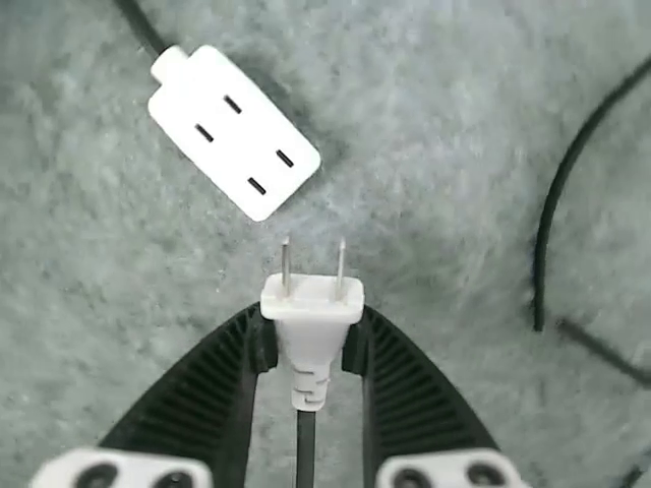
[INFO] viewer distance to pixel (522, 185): 172 millimeters
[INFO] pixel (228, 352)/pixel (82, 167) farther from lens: pixel (82, 167)
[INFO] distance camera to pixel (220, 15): 149 millimeters
